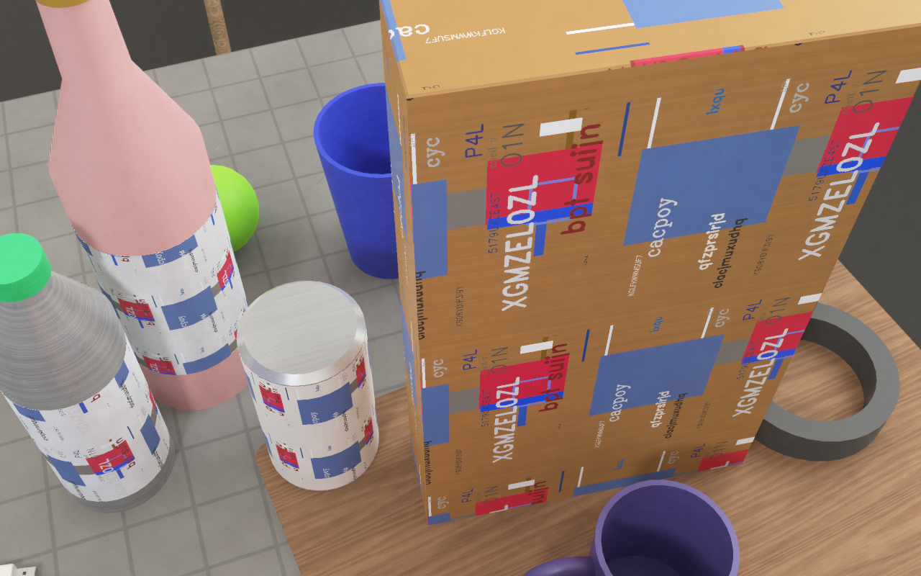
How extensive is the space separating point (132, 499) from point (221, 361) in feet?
0.31

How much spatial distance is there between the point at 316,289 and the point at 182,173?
0.09 metres

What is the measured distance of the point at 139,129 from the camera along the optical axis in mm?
474

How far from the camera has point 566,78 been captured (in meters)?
0.34

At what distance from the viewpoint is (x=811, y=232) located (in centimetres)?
43.5

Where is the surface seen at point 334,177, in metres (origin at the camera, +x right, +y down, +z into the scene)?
(-0.076, -0.067, 0.618)

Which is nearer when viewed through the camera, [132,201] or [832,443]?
[132,201]

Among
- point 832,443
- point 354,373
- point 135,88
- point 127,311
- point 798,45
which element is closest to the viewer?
point 798,45

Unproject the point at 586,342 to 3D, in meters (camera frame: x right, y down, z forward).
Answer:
(0.058, 0.025, 0.466)

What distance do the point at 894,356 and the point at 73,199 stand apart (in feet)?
1.65

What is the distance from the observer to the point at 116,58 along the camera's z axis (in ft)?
1.49

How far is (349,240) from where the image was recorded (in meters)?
0.68

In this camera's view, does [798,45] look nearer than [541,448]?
Yes

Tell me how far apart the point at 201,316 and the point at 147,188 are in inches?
4.10

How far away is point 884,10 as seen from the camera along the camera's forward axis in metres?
0.36

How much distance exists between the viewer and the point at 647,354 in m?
0.49

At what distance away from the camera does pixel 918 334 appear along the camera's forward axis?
155.6 centimetres

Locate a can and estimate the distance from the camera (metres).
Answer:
[311, 382], 0.502 metres
